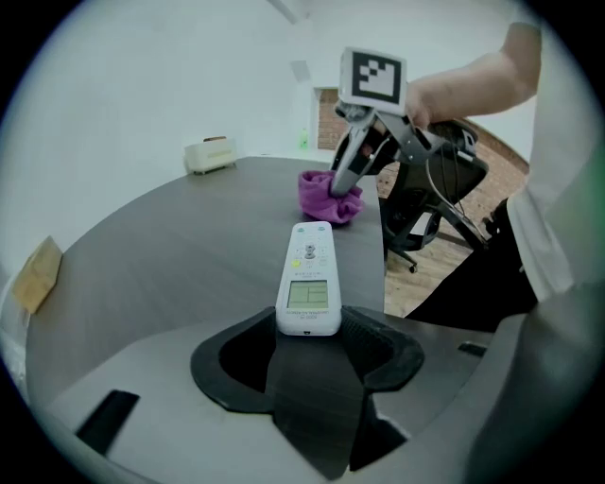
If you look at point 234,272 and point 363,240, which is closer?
point 234,272

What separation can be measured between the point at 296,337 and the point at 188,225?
24.9cm

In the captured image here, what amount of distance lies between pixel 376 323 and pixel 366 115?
192 mm

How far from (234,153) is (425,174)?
909 mm

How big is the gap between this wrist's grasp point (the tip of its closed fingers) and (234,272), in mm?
93

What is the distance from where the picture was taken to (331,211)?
0.699 ft

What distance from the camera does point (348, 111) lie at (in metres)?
0.142

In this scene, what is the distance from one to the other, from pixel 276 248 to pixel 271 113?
120.9cm

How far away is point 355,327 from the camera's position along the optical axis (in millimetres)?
72

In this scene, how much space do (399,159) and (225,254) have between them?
10.24 inches

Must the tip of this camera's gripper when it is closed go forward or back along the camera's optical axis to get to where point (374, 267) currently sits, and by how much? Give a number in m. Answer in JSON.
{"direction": "forward", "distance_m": 0.048}

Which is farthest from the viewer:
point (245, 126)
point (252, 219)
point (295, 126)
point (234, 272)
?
point (295, 126)

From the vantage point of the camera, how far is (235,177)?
1.423 ft

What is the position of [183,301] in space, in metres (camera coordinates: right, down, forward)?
(-0.122, 0.062, 0.111)

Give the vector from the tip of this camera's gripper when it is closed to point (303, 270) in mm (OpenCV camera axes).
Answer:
(-9, -27, 6)

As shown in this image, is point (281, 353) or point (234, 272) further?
point (234, 272)

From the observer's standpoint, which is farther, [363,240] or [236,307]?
[363,240]

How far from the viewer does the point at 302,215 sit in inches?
9.50

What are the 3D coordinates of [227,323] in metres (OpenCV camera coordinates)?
(-0.067, 0.072, 0.102)

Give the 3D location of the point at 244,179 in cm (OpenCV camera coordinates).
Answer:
(-19.4, -19.2, 41.4)

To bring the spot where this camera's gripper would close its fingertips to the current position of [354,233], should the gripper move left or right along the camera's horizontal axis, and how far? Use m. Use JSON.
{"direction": "right", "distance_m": 0.064}

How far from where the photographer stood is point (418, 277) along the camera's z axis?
97.3 cm

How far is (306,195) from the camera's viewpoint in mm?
206

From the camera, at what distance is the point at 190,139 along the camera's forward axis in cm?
46.6

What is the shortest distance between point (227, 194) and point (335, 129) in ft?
5.111

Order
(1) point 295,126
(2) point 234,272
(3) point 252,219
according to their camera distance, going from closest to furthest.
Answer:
(2) point 234,272 < (3) point 252,219 < (1) point 295,126

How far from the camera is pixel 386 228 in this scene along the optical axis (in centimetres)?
79.3
